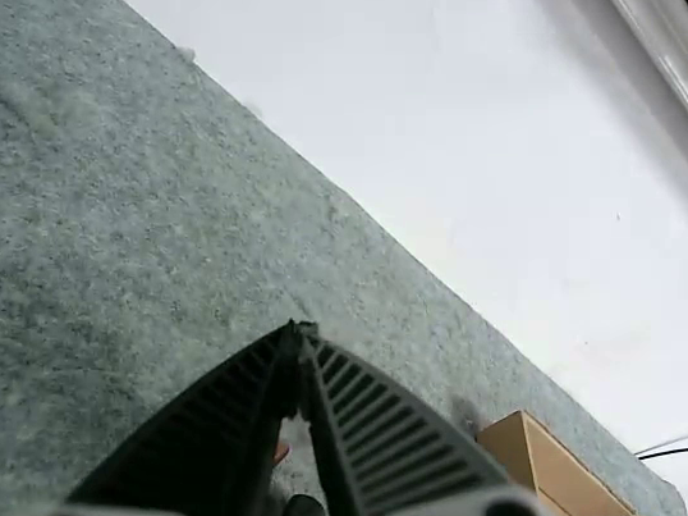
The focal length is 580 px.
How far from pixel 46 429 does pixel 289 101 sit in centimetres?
32.0

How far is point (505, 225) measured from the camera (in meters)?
0.518

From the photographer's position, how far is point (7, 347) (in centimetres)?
19.7

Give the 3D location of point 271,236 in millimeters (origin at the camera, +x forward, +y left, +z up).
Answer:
(368, 46, 14)

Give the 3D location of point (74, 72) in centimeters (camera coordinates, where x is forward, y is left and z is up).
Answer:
(31.4, 14.8, 10.2)

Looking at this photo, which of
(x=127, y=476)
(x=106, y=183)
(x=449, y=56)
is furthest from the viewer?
(x=449, y=56)

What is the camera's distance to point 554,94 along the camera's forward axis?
0.447 m

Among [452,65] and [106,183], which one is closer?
[106,183]

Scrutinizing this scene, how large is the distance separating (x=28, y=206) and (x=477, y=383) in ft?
1.185

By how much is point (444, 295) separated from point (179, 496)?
0.468 meters

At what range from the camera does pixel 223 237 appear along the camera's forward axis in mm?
328

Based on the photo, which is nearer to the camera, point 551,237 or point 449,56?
point 449,56

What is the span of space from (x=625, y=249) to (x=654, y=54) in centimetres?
18.9

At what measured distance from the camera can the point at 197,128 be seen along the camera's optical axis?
0.376 metres

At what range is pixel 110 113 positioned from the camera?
1.040ft

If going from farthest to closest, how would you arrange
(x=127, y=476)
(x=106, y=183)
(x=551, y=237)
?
(x=551, y=237)
(x=106, y=183)
(x=127, y=476)

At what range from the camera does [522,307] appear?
574 mm

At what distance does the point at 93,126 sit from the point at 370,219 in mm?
259

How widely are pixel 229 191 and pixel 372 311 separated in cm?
13.2

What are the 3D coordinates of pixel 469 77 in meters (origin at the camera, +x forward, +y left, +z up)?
(0.440, -0.095, 0.136)

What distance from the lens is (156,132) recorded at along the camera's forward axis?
339mm

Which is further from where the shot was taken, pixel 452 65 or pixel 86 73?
pixel 452 65

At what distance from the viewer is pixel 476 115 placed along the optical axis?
45.7 centimetres
